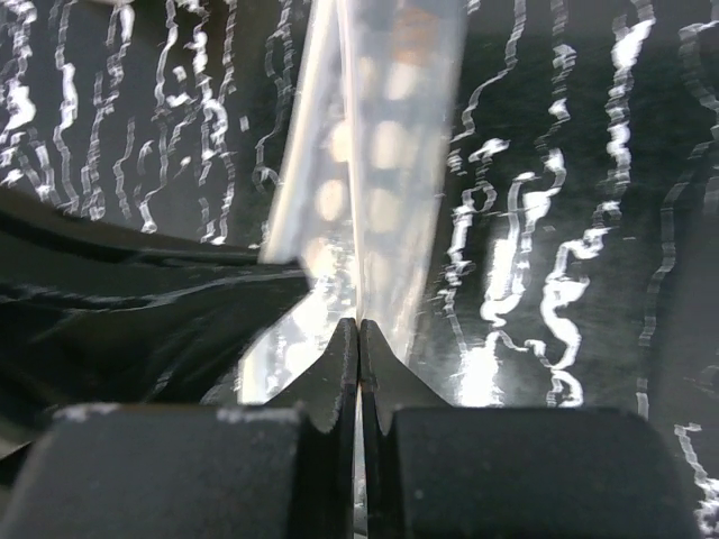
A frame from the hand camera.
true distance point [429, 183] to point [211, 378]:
208 millimeters
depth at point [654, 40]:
265 millimeters
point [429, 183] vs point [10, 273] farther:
point [429, 183]
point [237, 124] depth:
337 millimeters
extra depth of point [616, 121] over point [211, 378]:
124 millimeters
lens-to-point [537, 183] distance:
290 millimeters
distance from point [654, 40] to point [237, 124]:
285 millimeters
